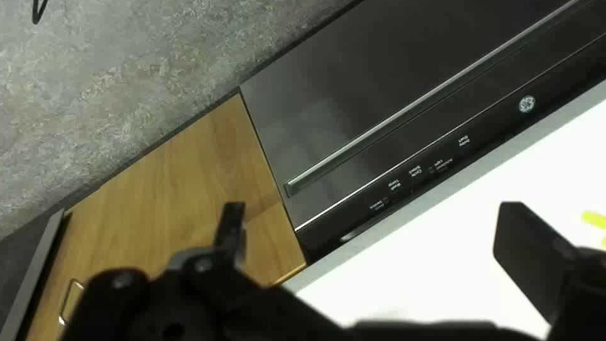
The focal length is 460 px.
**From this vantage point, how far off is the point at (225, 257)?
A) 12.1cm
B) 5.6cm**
A

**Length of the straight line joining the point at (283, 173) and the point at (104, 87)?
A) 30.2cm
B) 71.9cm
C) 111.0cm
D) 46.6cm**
B

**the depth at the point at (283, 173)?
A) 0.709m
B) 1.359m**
A

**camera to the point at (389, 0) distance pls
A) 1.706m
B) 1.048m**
B

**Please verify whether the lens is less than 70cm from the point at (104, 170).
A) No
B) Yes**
A

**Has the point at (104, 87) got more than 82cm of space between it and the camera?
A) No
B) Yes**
B

